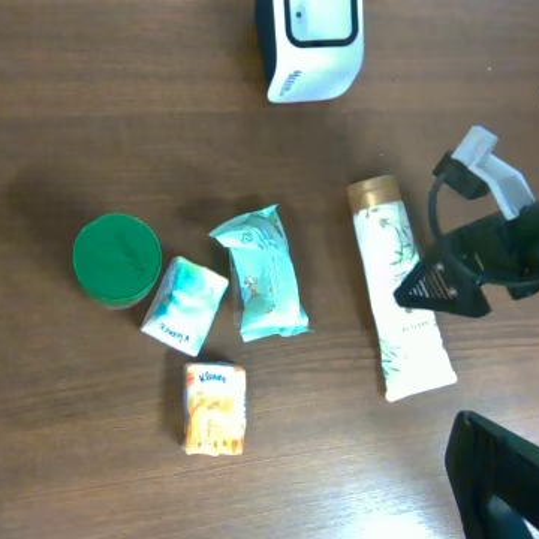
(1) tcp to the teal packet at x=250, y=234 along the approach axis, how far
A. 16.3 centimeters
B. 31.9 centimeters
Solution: B.
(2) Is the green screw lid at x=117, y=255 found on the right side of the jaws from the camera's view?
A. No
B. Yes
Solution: A.
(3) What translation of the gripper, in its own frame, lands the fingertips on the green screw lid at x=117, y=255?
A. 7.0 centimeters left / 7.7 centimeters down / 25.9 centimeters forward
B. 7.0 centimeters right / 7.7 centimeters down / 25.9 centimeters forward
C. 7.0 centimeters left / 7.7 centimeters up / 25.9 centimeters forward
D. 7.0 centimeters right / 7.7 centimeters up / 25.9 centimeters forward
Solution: A.
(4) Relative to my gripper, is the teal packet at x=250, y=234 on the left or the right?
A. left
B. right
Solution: B.
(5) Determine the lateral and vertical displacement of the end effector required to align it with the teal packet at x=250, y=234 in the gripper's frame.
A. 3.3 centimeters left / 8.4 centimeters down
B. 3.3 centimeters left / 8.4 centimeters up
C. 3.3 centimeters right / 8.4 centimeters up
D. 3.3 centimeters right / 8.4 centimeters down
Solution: D.
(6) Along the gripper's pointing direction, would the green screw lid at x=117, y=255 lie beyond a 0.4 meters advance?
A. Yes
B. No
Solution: B.
